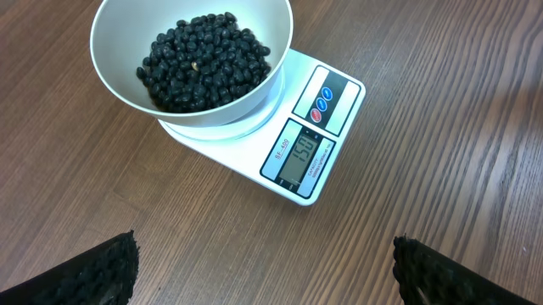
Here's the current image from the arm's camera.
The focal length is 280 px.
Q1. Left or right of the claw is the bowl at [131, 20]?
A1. left

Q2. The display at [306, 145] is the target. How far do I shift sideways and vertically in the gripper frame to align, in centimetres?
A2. right by 3.5 centimetres, then down by 4.5 centimetres

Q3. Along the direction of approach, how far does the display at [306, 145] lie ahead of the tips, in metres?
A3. 0.186 metres

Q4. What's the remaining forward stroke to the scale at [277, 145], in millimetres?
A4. 183 millimetres

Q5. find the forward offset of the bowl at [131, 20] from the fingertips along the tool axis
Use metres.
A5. 0.216 metres

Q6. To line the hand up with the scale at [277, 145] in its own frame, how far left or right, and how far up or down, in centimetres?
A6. right by 0.6 centimetres, then down by 4.3 centimetres

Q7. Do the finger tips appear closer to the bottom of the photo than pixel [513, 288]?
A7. no

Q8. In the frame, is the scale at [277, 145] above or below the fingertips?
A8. above

